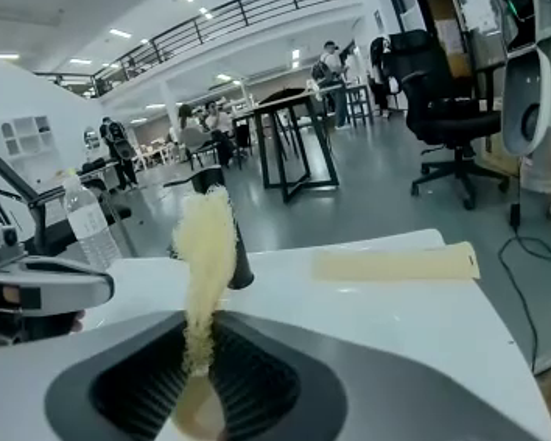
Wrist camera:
i need the depth for the sponge at 203,248
A rough figure will do.
0.1 metres
When you look at this photo, can you tell me which of the two, point 276,271 or point 299,194, is positioned farther away from the camera that took it?
(A) point 276,271
(B) point 299,194
B
How far is point 31,117 from where the picture was taken?
(A) 1.3 metres
(B) 2.2 metres
B
How long would a straight line from the sponge at 203,248 to point 340,200 be?
(A) 1.8 metres
(B) 0.9 metres
(C) 0.5 metres
A
From the camera's point of view, is point 340,200 more than 3 metres away?
(A) Yes
(B) No
B
Between point 31,117 and point 159,332, how far is it?
(A) 2.2 metres
(B) 3.2 metres
(C) 4.6 metres
(D) 6.7 metres
C
